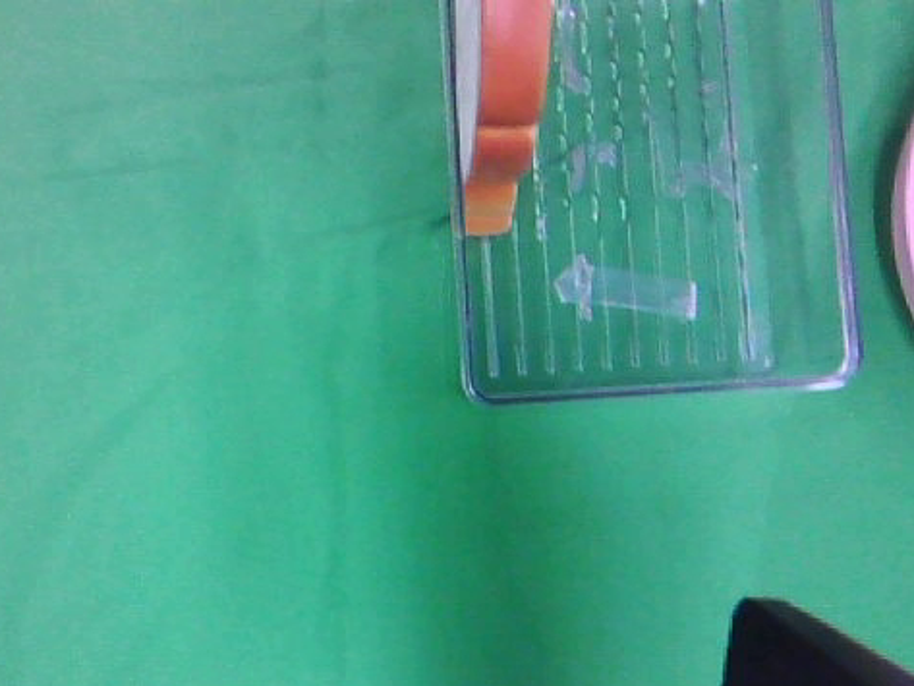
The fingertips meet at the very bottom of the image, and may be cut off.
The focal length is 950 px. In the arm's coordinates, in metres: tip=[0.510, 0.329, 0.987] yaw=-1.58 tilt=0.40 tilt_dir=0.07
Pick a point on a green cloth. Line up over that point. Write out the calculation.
Green cloth: pixel (339, 642)
Where the gripper would land: (348, 528)
Error right in the picture ~ -0.003 m
Error up in the picture ~ -0.044 m
Picture right, in the arm's axes = (cos(yaw), sin(yaw)) = (cos(-1.58), sin(-1.58)) = (-0.009, -1.000)
Picture up, in the arm's axes = (-sin(yaw), cos(yaw)) = (1.000, -0.009)
Move = error right * picture right + error up * picture up = -0.003 * (-0.009, -1.000) + (-0.044) * (1.000, -0.009) = (-0.044, 0.003) m
Target = tip + move = (0.510, 0.329) + (-0.044, 0.003) = (0.466, 0.332) m
Distance to move = sqrt((-0.044)**2 + 0.003**2) = 0.044 m
Lined up before the move (within 0.02 m)? 0.044 >= 0.02, so no
